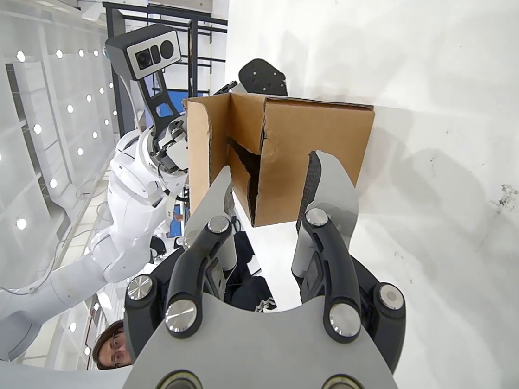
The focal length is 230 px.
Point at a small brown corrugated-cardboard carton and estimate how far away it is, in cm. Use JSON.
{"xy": [263, 136], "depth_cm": 12.2}
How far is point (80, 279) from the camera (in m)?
0.429
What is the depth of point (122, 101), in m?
1.233
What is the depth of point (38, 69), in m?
3.727
